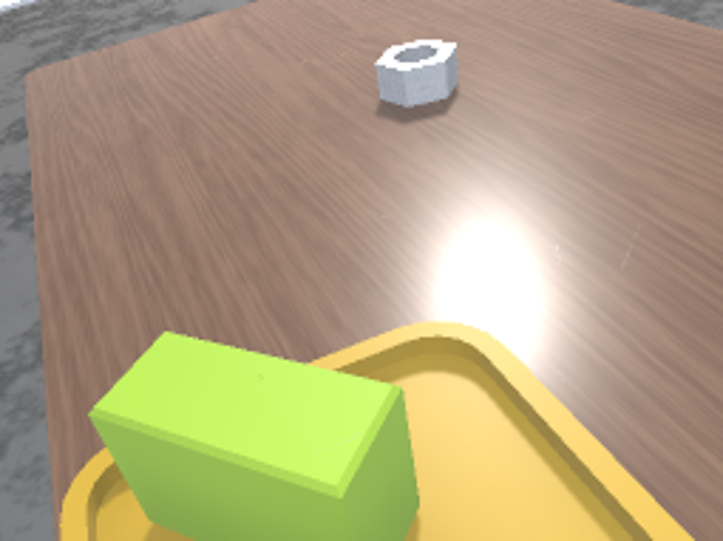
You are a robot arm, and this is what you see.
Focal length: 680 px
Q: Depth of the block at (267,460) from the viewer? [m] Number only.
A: 0.131
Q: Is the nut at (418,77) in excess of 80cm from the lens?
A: No.
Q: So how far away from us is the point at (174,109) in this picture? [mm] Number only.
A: 436
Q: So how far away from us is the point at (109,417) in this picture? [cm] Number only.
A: 14.8
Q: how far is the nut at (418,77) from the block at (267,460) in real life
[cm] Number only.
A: 28.0
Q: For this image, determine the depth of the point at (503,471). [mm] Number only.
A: 177
